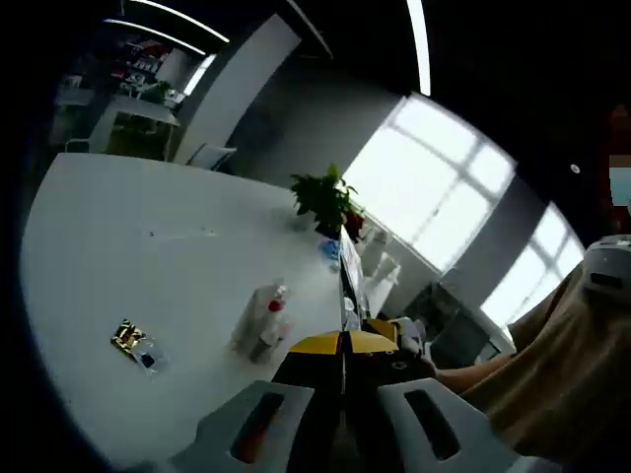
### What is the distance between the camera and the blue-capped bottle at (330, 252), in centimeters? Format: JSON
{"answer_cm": 106.1}

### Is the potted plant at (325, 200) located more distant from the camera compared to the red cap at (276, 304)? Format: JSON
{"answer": true}

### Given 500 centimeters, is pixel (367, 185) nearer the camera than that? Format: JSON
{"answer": true}

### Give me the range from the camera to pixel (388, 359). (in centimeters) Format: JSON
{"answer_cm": 7.9}

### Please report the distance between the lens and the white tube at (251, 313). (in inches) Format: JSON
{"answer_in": 12.0}

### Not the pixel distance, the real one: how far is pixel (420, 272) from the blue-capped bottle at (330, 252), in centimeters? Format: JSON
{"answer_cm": 160.4}

